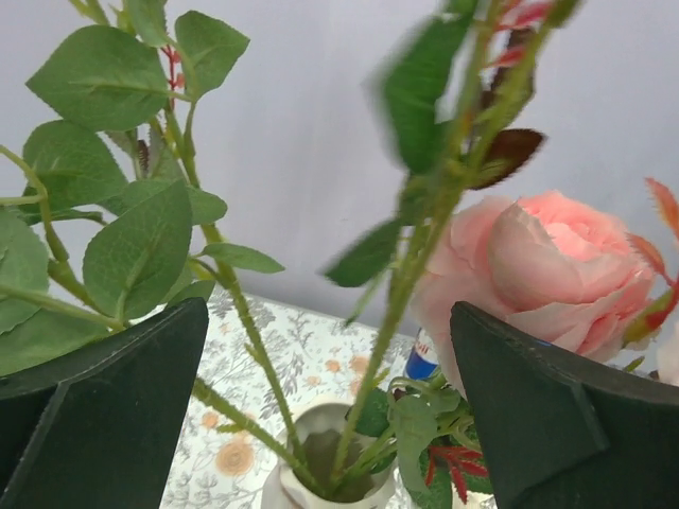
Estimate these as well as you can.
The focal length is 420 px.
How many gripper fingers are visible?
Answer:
There are two gripper fingers visible.
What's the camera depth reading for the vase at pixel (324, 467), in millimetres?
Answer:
236 mm
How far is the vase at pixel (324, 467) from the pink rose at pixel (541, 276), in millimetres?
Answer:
181 mm
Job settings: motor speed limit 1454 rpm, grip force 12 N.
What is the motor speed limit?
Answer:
1454 rpm
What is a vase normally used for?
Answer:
Holding flowers
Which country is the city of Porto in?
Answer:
Portugal
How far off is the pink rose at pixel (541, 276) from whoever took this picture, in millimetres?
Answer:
108 mm
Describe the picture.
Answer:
Two dark gripper fingers frame leafy stems in a white vase on a floral-patterned surface, with a pink rose at the right.
